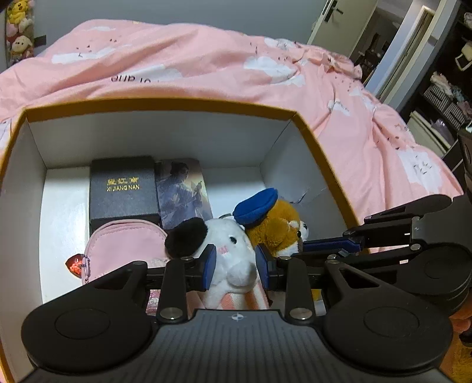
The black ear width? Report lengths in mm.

24

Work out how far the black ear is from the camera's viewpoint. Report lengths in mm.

161

